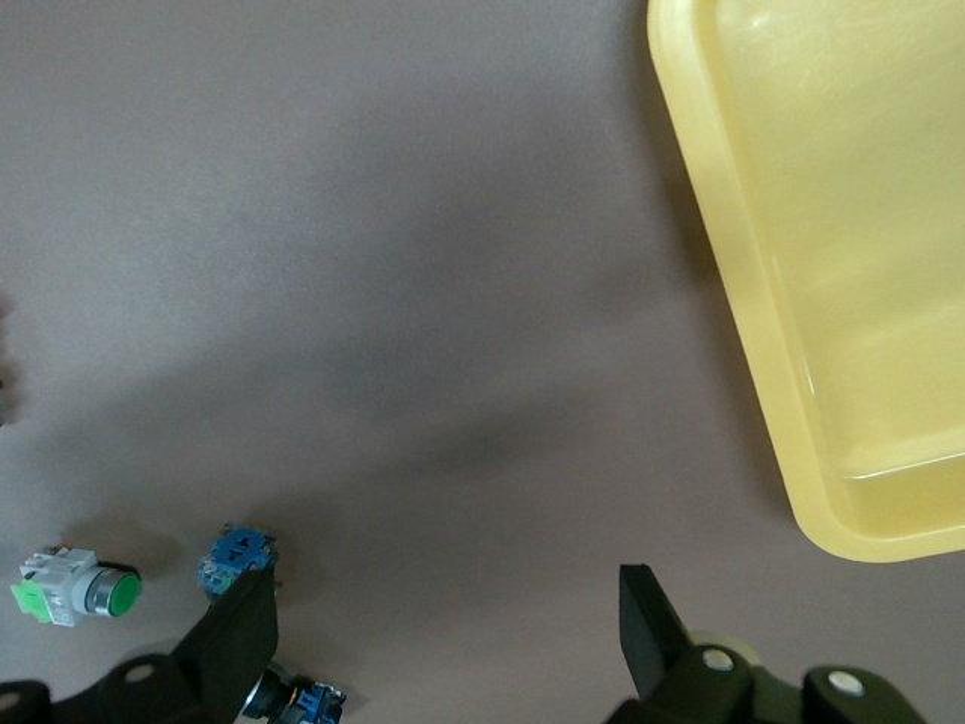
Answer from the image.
Reaching the green button means the fingers travel 24 cm left, 10 cm down and 18 cm forward.
The lateral shift required before the jaws line up with the blue-based switch is 13 cm left.
The blue-based switch appears at a camera distance of 33 cm.
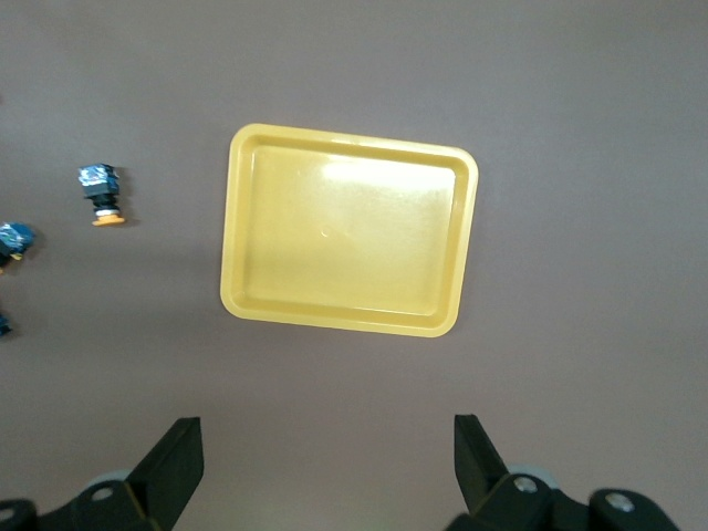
The shallow yellow plastic tray seen at (337, 322) appears at a camera distance of 60 cm.
